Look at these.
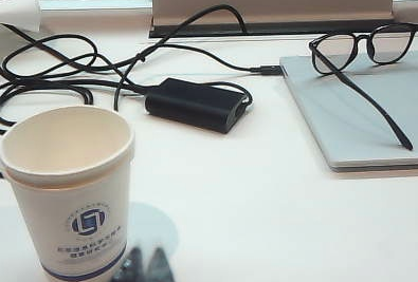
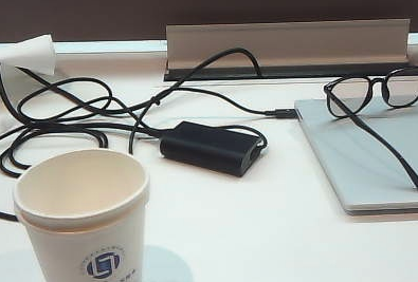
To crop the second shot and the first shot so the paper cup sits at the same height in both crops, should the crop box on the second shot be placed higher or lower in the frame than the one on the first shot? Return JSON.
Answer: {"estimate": "lower"}
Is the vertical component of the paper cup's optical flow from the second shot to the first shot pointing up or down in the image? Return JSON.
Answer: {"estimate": "up"}
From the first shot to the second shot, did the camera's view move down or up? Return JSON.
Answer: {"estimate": "up"}
